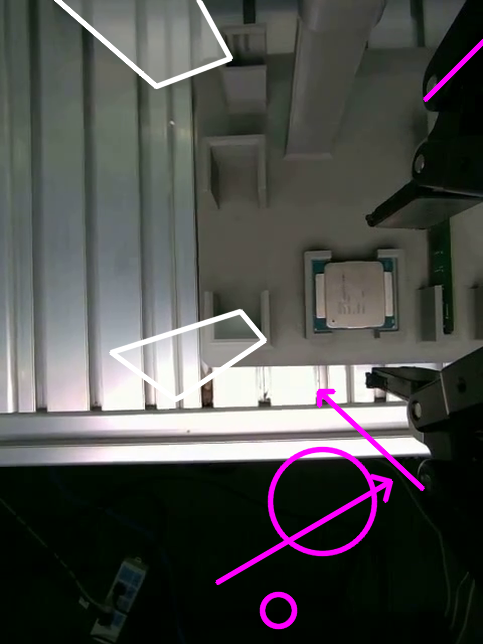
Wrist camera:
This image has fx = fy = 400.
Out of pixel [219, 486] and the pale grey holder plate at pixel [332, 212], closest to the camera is the pale grey holder plate at pixel [332, 212].
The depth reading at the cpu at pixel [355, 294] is 25.5 centimeters.
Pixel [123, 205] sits 28.4 centimeters from the camera.
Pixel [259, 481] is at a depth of 108.8 centimeters.
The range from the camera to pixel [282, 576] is 107.5 centimeters.
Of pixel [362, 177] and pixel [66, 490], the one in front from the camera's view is pixel [362, 177].
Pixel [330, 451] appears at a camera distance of 27.3 centimeters.
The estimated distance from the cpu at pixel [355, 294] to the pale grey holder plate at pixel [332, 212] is 6.1 centimeters.
